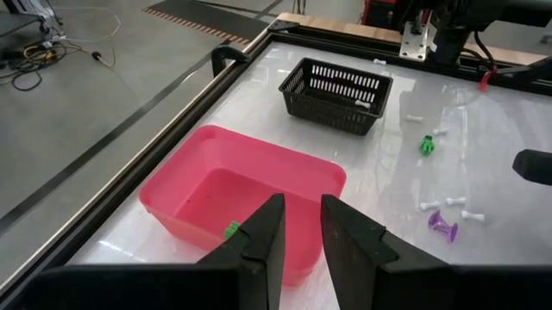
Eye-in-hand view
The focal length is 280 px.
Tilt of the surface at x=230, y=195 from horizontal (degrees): 1 deg
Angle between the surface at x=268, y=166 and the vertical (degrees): 6 deg
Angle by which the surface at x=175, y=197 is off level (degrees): 85 deg
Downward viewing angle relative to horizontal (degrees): 48 deg
